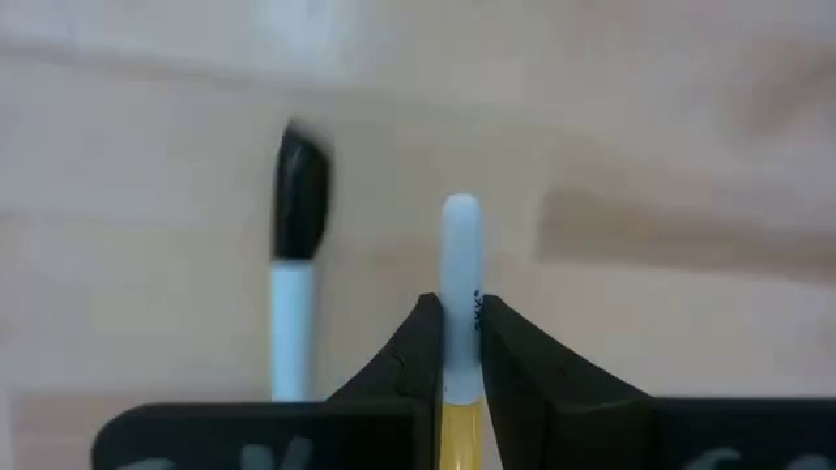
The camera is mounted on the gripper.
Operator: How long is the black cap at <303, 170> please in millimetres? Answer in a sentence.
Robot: That's around 36 mm.
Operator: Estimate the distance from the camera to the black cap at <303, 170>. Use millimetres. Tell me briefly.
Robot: Maybe 117 mm.
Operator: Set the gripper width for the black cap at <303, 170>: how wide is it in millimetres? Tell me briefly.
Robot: About 15 mm across.
